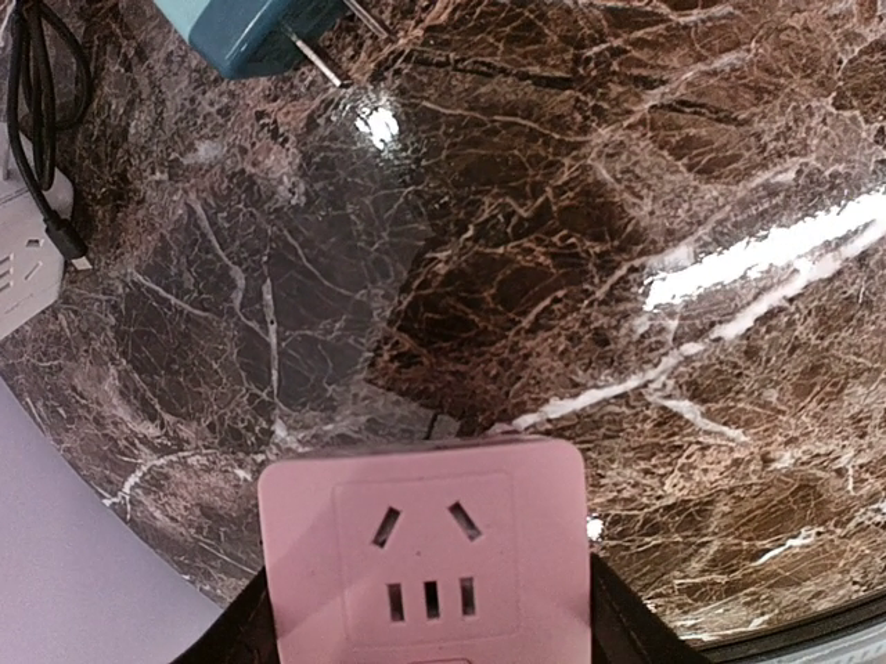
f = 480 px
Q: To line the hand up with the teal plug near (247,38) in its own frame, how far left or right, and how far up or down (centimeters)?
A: left 3.6 cm / up 10.7 cm
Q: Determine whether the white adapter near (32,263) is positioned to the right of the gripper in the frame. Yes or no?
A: no
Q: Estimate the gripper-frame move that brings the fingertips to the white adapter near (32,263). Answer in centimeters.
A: left 14.0 cm / up 6.0 cm / forward 5.8 cm
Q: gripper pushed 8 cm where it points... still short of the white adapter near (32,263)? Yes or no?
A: no
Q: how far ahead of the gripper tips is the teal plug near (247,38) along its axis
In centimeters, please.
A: approx. 2.2 cm
